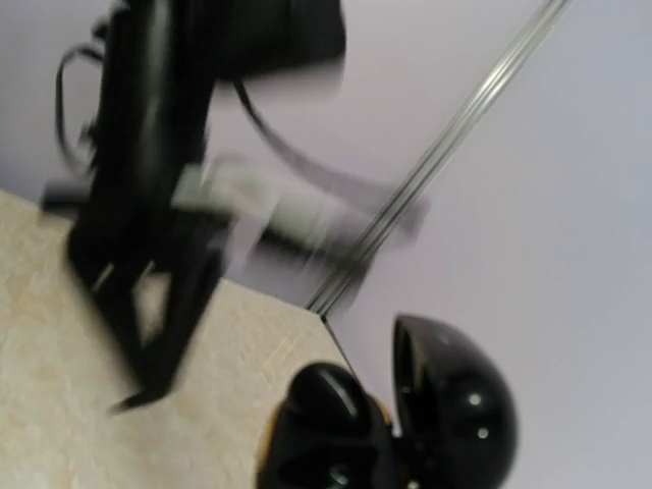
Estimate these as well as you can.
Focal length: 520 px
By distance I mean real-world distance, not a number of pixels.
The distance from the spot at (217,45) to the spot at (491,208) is 0.720 m.
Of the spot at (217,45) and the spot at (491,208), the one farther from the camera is the spot at (491,208).
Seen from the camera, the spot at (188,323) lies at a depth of 0.233 m.
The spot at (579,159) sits 0.764 m from the camera.
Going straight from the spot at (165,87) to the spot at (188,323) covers 0.111 m.
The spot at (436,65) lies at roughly 0.878 m from the camera.
